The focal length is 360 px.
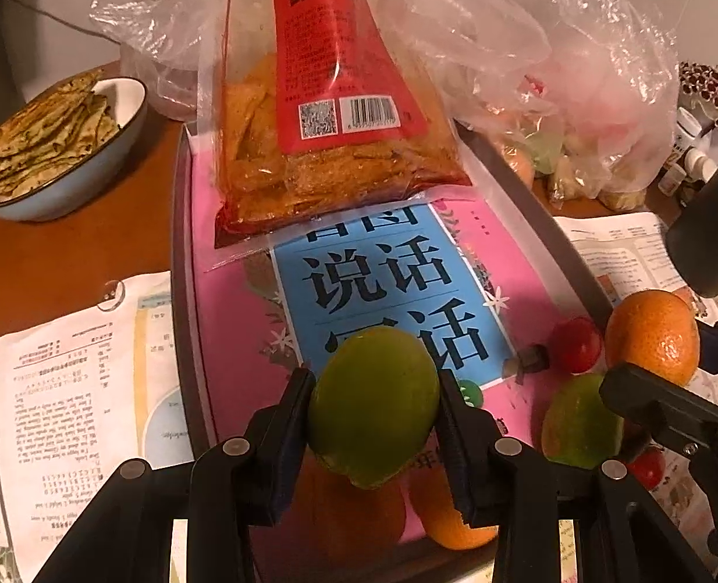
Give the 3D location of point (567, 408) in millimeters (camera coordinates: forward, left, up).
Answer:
(140, -96, -55)

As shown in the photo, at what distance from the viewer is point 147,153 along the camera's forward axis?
0.26 metres

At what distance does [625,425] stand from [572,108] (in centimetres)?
23.8

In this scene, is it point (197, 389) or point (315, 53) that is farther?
point (315, 53)

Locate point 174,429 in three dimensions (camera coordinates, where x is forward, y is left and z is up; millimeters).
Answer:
(153, 93, -69)

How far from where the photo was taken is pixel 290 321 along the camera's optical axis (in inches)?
7.22

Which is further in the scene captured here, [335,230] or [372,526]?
[335,230]

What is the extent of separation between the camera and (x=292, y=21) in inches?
6.65

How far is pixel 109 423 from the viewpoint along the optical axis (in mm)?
147

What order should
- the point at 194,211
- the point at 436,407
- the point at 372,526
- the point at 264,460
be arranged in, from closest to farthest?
the point at 264,460 → the point at 436,407 → the point at 372,526 → the point at 194,211

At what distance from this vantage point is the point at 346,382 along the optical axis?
9.5 centimetres

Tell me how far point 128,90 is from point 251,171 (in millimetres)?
213

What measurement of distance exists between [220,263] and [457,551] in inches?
7.49

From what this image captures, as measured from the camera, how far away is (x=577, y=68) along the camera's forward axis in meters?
0.19

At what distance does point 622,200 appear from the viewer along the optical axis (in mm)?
283

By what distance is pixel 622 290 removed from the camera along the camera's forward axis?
0.766ft

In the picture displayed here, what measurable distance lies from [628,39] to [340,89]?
0.23m

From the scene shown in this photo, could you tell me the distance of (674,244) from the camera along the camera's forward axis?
10.67 inches

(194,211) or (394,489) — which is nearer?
(394,489)

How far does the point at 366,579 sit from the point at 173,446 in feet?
0.36

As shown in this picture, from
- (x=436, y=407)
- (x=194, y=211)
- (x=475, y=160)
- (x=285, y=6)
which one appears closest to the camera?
(x=436, y=407)

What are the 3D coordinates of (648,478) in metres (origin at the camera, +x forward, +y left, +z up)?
(0.138, -0.169, -0.112)

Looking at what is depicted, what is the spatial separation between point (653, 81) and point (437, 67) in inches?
6.88
